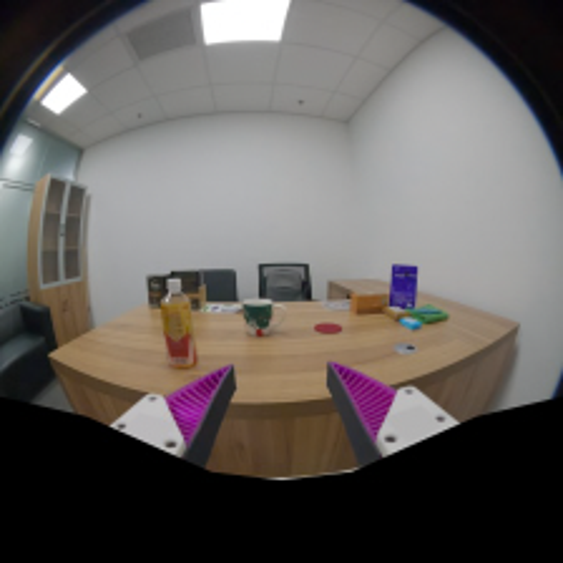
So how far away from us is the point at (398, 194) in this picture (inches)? about 56 inches
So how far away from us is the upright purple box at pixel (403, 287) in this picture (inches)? about 32 inches
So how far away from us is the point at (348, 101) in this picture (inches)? about 63 inches
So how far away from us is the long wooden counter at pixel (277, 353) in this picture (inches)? about 20 inches
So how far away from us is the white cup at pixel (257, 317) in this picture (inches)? about 23 inches
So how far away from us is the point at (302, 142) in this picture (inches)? about 77 inches
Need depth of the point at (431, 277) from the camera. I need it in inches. about 46 inches
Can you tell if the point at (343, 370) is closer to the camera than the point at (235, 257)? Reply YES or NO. YES
